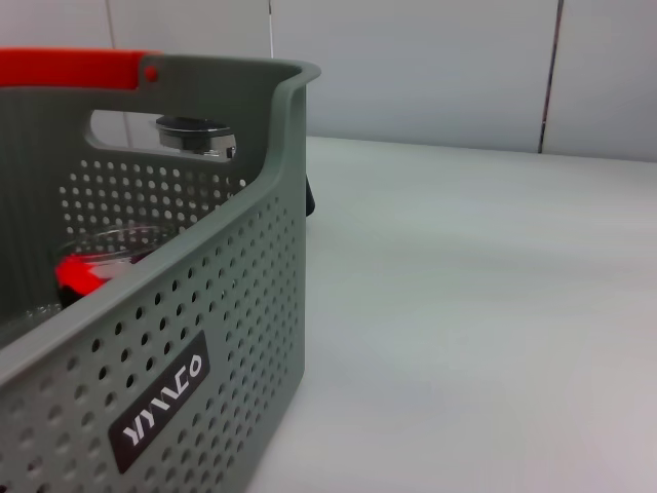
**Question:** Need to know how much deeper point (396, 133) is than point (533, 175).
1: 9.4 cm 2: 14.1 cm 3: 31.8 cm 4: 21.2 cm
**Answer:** 2

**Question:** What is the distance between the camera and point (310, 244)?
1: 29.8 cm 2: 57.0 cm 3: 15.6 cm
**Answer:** 2

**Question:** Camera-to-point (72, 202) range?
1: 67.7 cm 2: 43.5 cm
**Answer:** 2

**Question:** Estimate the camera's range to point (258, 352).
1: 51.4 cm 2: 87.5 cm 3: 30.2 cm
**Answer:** 3

